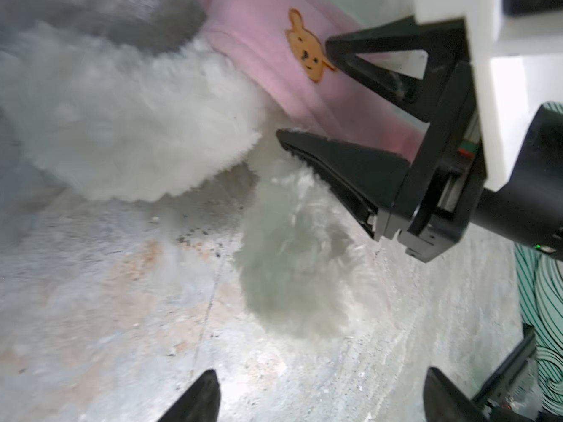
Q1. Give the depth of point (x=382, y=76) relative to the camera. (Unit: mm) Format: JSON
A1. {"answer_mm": 159}

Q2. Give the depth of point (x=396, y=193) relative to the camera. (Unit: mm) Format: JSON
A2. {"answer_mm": 108}

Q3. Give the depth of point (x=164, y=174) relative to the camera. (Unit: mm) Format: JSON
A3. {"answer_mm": 143}

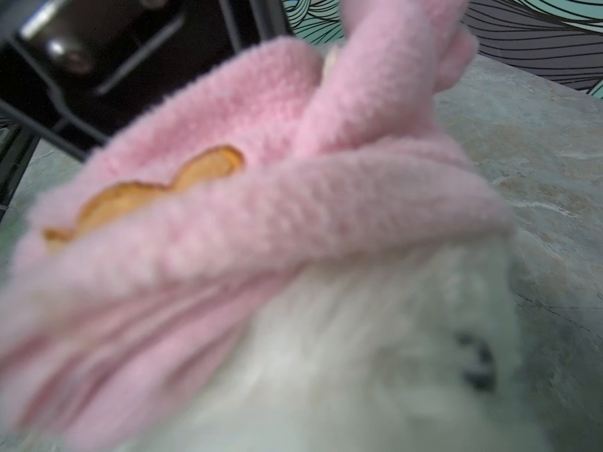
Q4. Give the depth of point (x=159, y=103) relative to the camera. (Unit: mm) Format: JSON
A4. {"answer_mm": 62}

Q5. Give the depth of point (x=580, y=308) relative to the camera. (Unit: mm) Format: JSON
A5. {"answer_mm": 153}

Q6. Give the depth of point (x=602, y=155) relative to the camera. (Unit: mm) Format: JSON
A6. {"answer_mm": 226}

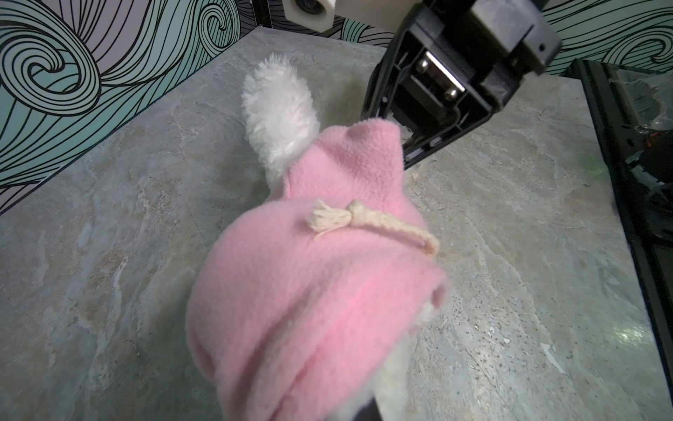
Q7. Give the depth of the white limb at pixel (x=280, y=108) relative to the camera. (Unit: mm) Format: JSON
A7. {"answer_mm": 153}

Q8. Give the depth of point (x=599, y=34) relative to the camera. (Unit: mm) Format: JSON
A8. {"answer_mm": 444}

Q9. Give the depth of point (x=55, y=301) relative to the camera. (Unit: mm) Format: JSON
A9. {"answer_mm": 239}

